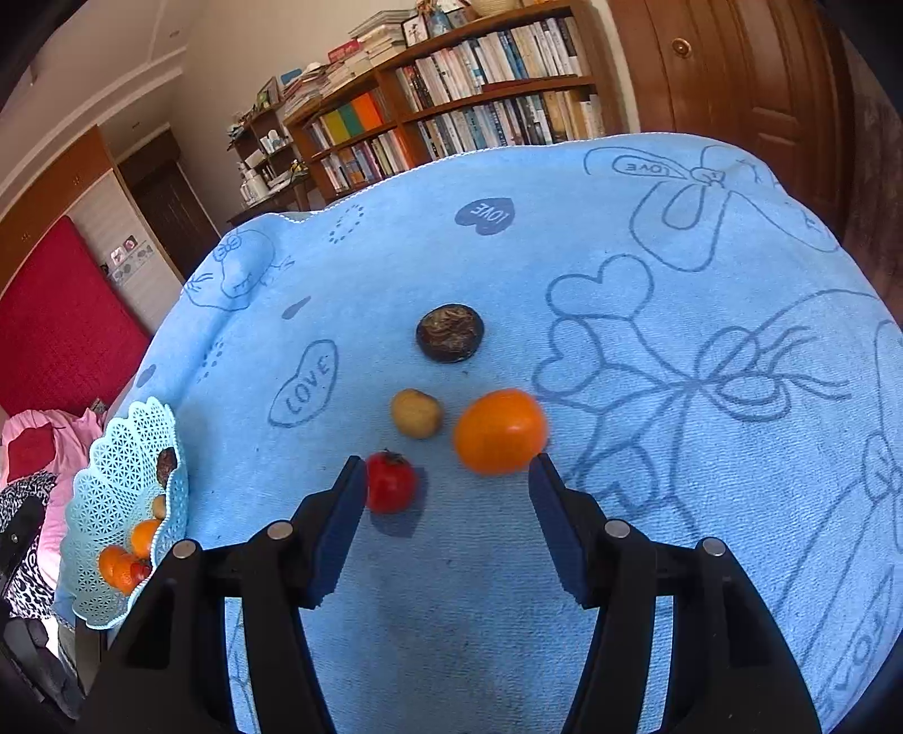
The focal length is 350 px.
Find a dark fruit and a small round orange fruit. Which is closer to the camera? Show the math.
Dark fruit: pixel (450, 332), depth: about 20.3 cm
Small round orange fruit: pixel (503, 429), depth: about 13.9 cm
Compare the depths: 13.9 < 20.3
Closer: small round orange fruit
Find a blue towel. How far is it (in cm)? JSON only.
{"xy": [710, 358], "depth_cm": 14.9}
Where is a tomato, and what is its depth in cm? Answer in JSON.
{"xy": [390, 472], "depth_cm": 15.2}
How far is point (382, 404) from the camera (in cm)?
21.0
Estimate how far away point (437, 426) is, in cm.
17.8
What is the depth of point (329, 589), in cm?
6.9
